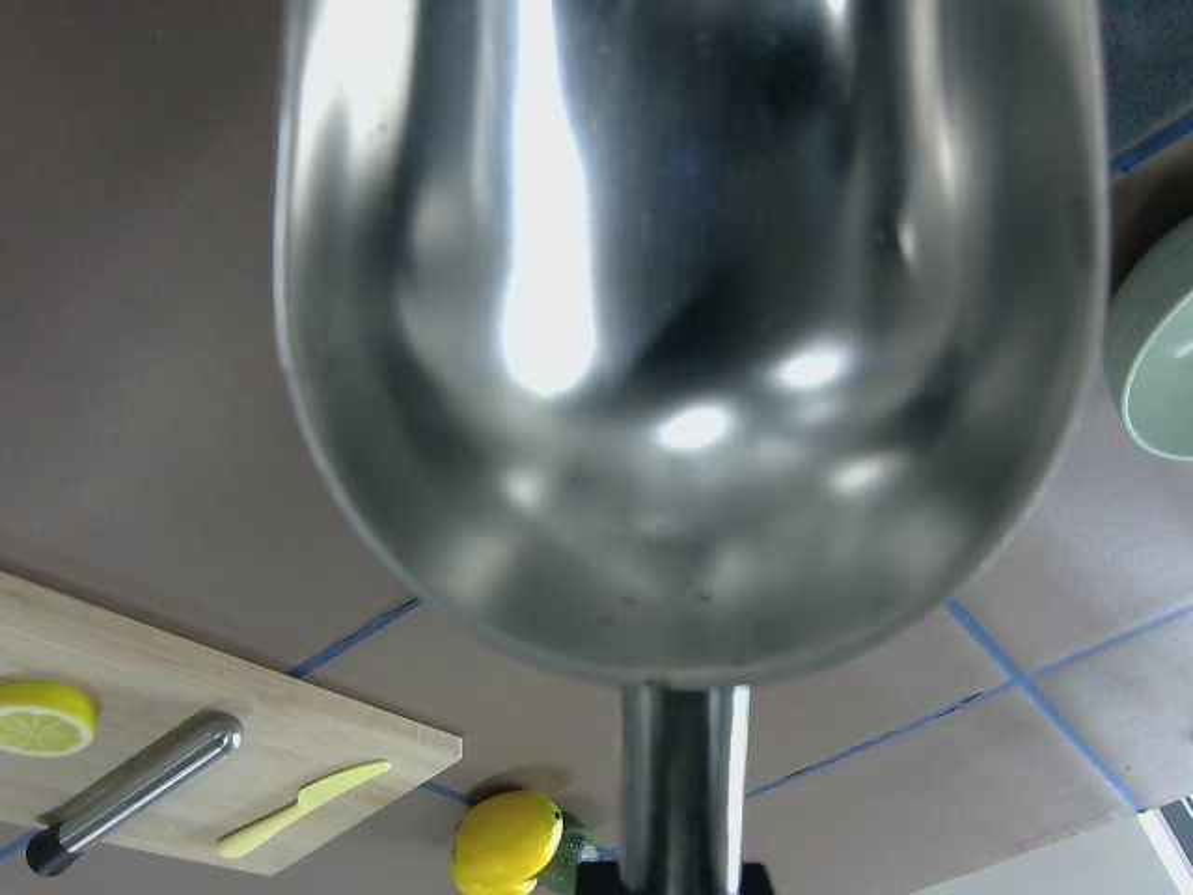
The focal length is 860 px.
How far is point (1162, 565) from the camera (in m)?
0.567
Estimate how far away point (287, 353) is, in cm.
13.0
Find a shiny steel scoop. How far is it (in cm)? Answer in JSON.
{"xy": [690, 316], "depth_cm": 11.9}
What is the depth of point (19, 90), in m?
0.281
